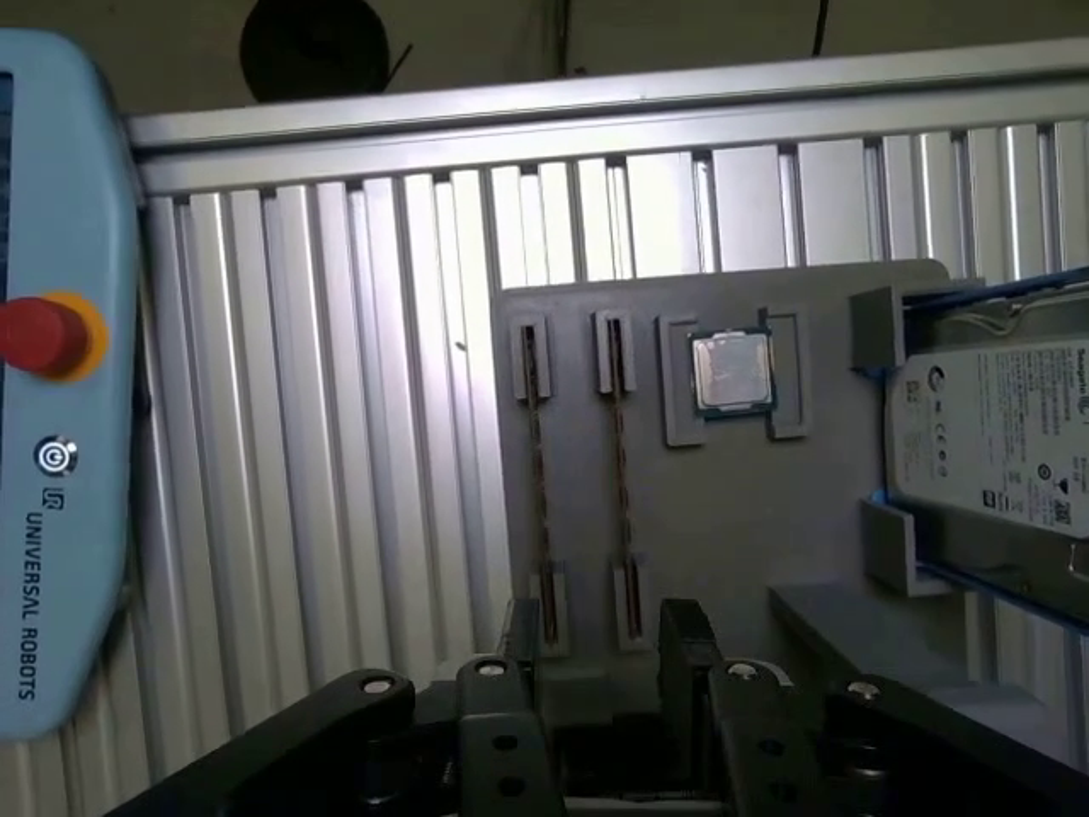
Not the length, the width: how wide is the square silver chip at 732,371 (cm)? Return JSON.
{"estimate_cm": 3.3}
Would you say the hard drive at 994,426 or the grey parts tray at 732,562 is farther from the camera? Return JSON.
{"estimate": "grey parts tray"}
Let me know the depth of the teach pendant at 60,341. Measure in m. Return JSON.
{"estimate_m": 0.255}
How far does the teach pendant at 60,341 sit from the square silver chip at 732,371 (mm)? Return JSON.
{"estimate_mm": 269}
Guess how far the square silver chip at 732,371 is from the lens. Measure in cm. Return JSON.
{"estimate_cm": 29.0}
